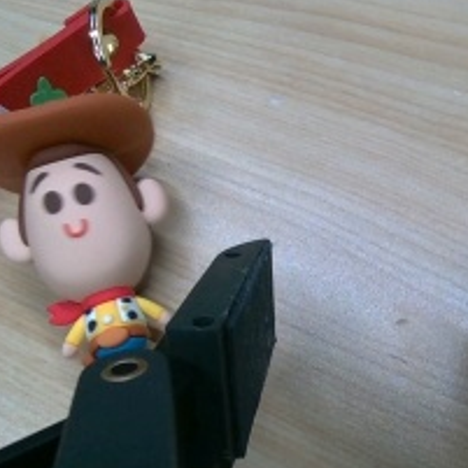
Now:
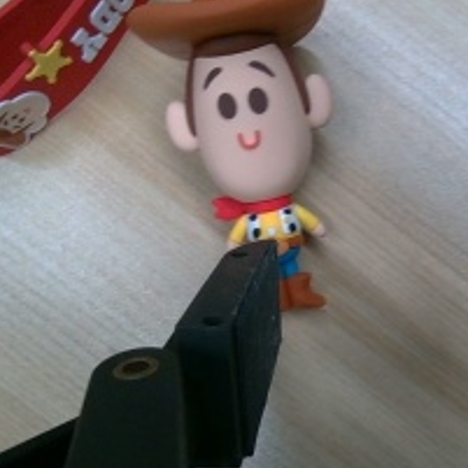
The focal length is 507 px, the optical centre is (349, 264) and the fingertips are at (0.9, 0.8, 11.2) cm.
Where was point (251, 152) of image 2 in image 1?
[79, 240]
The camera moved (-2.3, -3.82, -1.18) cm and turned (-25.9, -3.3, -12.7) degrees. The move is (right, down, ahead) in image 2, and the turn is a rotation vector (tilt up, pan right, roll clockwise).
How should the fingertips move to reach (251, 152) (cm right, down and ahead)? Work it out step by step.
Same point in image 1: (79, 240)
Lens distortion: small
Without the rotation = (79, 240) rotated by (25.9, 3.3, 12.7) degrees = (116, -74)
Shift in y = -74 - 152 = -226 px
Pixels from centre = -74 - 264 = -338 px
Depth = (focal length · move down - pixels from centre · move ahead) / shift = (507 · (-3.82) - (-338) · (-1.18)) / (-226) = (-1936.74 - 398.84) / (-226) = -2335.58 / (-226) = 10.3 cm
Right of the camera = (x - centre x) · depth / focal length = (251 - 349) · 10.3 / 507 = -2.0 cm
Down from the camera = (y - centre y) · depth / focal length = (152 - 264) · 10.3 / 507 = -2.3 cm
Offset = (right, down, depth) - fingertips = (-2.0, -2.3, 10.3) - (0.9, 0.8, 11.2) = (-2.9, -3.1, -0.9) cm
Is that point where the fingertips would close? no
